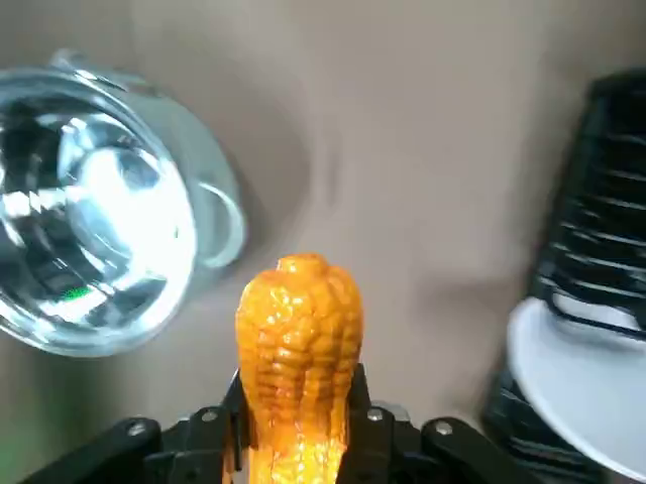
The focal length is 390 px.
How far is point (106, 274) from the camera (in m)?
0.42
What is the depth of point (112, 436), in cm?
9.8
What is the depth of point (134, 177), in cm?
39.7
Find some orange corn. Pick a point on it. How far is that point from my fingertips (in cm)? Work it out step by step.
Where the fingertips would meet: pixel (302, 380), depth ≈ 15.6 cm
Orange corn: pixel (299, 317), depth ≈ 11.3 cm
Forward = object depth - fingertip depth = 11.3 - 15.6 = -4.3 cm
Right of the fingertips ≈ 0.1 cm
Down from the fingertips ≈ -3.3 cm
Total distance = √(forward² + right² + down²) = √((-4.3)² + 0.1² + (-3.3)²) = 5.4 cm
